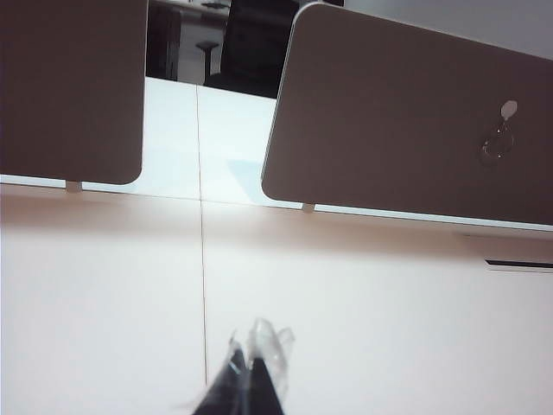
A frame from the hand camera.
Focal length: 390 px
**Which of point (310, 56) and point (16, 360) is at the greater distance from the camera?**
point (310, 56)

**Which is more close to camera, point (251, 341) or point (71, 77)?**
point (251, 341)

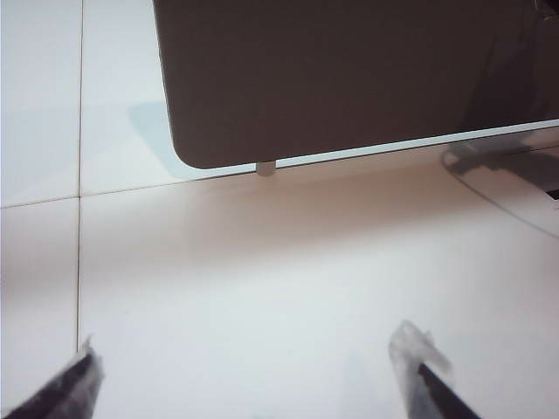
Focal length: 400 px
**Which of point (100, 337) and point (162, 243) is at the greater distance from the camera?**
point (162, 243)

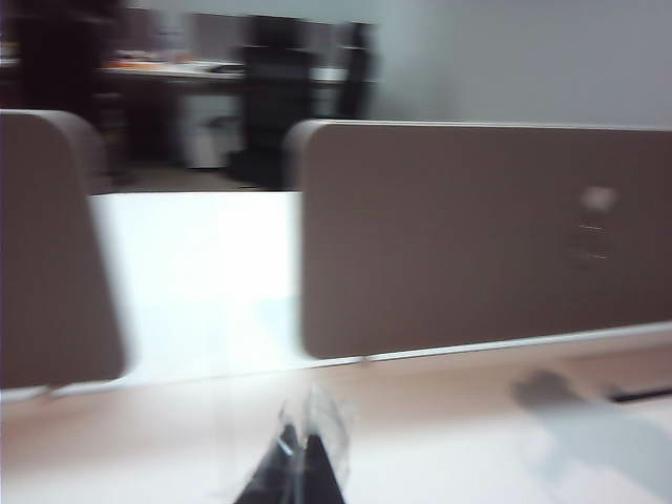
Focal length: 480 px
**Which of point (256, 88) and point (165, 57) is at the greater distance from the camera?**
point (165, 57)

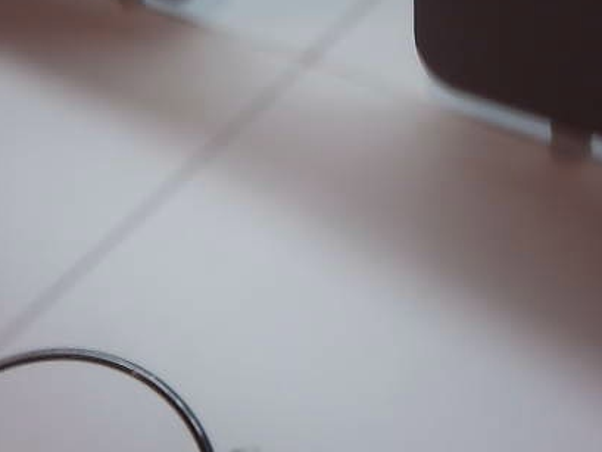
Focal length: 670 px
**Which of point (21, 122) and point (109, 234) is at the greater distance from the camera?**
point (21, 122)

